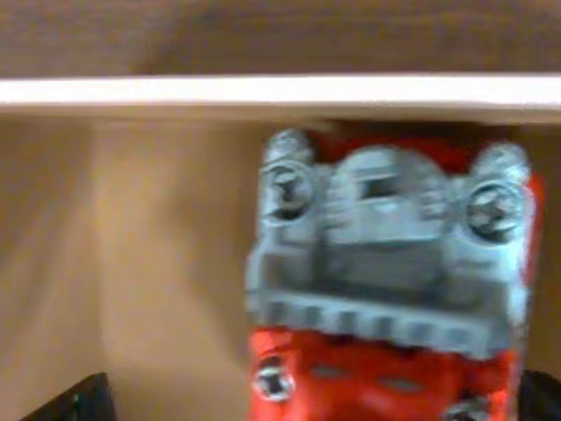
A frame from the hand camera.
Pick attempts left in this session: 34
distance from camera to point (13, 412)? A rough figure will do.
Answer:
15 cm.
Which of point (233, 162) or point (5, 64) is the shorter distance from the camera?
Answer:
Point (233, 162).
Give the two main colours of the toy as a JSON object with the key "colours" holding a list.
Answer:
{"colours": ["red", "grey"]}
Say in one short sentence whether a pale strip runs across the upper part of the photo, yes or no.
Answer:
Yes, a pale strip runs across the upper part of the photo.
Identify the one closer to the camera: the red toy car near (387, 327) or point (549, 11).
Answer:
The red toy car near (387, 327).
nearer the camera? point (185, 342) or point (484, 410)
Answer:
Point (484, 410).
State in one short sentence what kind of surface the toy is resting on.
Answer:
The toy is resting on a plain brown surface.
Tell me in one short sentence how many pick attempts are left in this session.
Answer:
There are 34 pick attempts left in this session.
